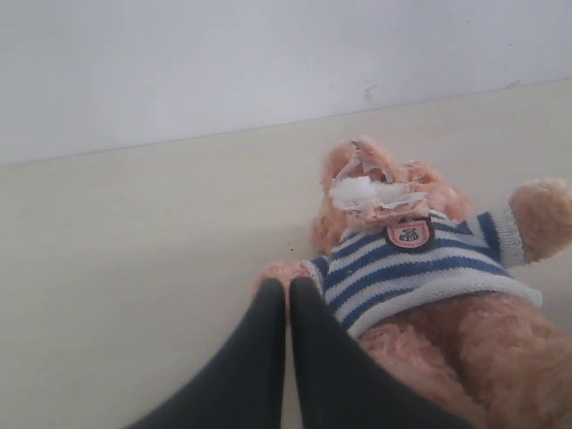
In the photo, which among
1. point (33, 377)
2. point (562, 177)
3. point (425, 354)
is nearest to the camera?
point (425, 354)

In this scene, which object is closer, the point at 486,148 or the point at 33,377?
the point at 33,377

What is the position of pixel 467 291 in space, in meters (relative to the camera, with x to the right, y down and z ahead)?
(0.102, 0.054, 0.246)

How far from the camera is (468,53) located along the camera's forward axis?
0.646 metres

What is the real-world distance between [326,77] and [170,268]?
0.366 meters

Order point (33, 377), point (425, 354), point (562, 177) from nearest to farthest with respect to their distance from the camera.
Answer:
point (425, 354) < point (33, 377) < point (562, 177)

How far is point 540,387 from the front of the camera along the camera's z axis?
192 mm

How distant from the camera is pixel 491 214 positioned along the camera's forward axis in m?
0.312

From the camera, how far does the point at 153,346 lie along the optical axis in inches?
13.72

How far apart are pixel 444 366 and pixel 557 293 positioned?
0.176 meters

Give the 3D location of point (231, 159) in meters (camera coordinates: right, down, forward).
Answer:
(-0.072, -0.048, 0.601)

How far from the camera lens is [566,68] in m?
0.676

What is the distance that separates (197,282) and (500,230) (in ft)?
0.835

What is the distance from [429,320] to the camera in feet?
0.824

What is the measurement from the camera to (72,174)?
2.036 ft

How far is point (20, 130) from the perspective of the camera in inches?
24.73

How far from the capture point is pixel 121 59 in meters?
0.585

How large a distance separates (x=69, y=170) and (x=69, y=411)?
0.404 meters

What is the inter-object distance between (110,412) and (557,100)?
2.170 ft

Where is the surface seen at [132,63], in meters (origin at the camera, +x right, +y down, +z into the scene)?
(-0.202, -0.174, 0.590)

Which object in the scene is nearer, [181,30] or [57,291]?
[57,291]

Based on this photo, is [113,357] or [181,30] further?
[181,30]

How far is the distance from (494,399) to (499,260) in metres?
0.117
